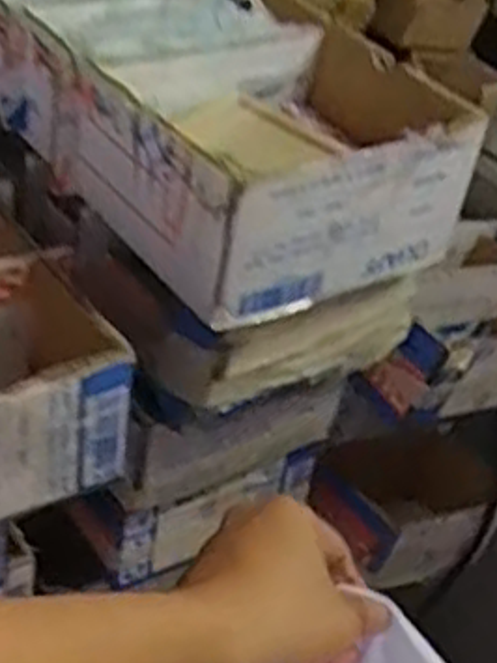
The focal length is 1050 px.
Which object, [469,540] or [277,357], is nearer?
[277,357]

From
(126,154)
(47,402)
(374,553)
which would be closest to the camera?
(47,402)

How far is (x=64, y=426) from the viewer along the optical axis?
450 millimetres

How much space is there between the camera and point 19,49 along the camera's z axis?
55.4 cm

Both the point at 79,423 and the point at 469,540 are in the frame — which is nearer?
the point at 79,423

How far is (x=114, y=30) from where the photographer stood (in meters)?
0.577

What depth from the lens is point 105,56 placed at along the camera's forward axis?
0.565 m

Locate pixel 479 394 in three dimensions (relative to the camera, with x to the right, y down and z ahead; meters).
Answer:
(0.153, 0.043, 0.708)

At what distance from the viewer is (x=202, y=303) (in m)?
0.480

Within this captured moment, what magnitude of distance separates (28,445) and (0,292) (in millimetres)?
95

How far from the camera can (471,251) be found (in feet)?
2.705

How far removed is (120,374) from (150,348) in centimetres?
7.5

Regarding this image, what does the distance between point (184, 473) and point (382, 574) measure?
0.777 ft

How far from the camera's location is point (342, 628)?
18.18 inches

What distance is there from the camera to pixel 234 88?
0.587 metres

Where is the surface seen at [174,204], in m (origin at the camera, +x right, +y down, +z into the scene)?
(-0.034, -0.057, 0.484)

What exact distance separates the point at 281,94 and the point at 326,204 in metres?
0.147

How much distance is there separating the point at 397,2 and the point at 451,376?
27.7cm

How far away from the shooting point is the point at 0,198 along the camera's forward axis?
0.576 m

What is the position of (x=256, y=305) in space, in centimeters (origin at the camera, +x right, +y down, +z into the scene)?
(0.4, -1.2, 49.3)

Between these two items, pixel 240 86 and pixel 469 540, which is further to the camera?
pixel 469 540

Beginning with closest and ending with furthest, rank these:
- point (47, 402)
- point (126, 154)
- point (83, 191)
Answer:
point (47, 402) → point (126, 154) → point (83, 191)

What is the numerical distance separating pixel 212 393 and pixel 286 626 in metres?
0.147
